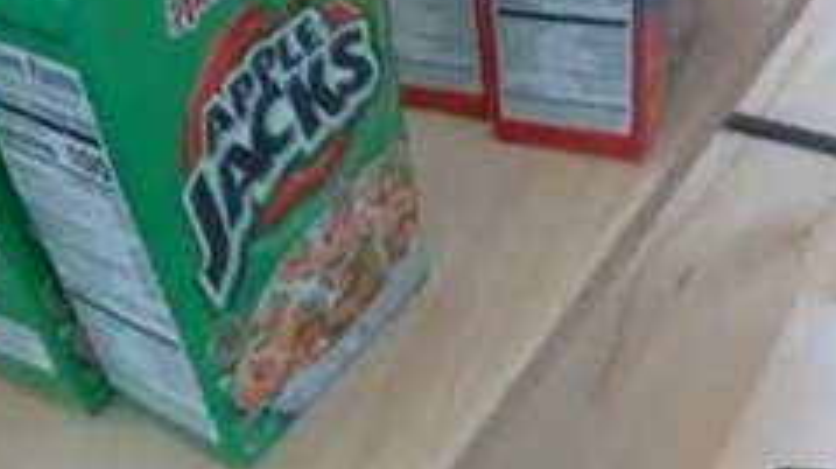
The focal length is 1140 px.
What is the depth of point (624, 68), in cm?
28.4
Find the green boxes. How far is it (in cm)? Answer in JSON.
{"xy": [183, 134], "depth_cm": 20.3}
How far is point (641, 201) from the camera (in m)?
0.30
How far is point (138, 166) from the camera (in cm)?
19.7
